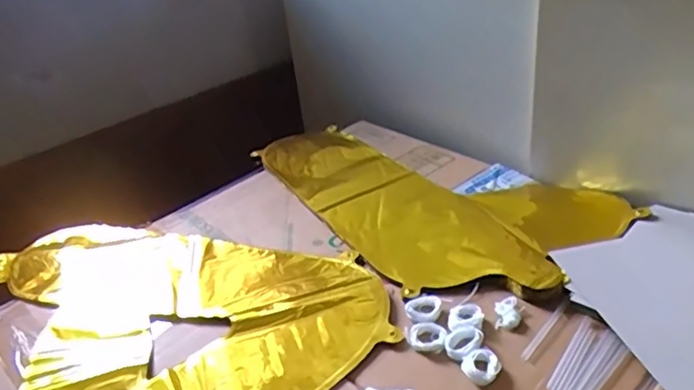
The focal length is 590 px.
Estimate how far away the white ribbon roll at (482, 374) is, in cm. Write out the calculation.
Opposite edges: (469, 353), (493, 380)
Actual size: about 2.6 cm
Size in pixels = sqrt((493 - 469)^2 + (380 - 353)^2) = 36 px
Depth = focal length * actual size / size in pixels = 590 * 2.6 / 36 = 42.6 cm
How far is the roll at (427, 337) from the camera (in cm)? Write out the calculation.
Opposite edges: (407, 334), (447, 334)
Actual size: about 3.1 cm
Size in pixels = 447 - 407 = 40 px
Depth = focal length * actual size / size in pixels = 590 * 3.1 / 40 = 45.7 cm
